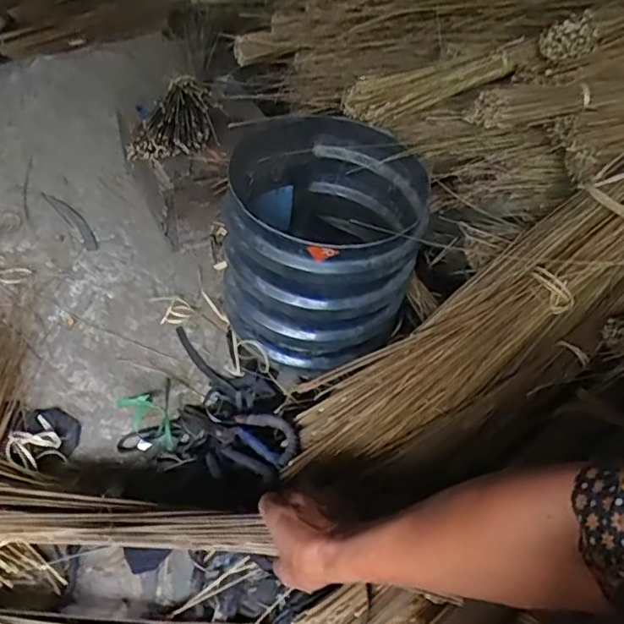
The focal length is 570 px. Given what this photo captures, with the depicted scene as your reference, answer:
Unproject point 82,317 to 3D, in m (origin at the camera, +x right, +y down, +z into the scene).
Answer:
(-0.353, 0.008, 0.883)

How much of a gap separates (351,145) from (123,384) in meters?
0.462

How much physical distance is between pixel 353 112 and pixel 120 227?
0.472 m

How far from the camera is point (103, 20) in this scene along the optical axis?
138.8cm

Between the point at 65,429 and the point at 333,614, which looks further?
the point at 65,429

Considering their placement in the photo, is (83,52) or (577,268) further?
(83,52)

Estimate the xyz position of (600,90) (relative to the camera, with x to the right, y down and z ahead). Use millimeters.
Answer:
(382, -294, 759)

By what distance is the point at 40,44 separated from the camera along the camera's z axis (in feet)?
4.408

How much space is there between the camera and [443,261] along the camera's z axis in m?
1.030

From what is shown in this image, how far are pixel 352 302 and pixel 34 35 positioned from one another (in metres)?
1.139

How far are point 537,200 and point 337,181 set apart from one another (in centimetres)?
28.4

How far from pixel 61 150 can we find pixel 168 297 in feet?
1.391

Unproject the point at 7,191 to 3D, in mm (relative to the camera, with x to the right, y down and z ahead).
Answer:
(-549, -217, 1034)

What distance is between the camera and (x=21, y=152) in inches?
42.91

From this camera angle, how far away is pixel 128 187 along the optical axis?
105.9 cm

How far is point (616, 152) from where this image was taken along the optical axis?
78.2cm

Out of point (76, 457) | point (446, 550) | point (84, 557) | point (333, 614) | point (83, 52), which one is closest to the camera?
point (446, 550)

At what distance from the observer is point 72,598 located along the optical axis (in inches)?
25.18

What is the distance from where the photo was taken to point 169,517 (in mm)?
613

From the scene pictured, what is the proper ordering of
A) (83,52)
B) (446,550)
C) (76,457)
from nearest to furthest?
(446,550), (76,457), (83,52)

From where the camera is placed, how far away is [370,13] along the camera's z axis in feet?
2.432

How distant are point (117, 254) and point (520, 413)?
2.223 feet
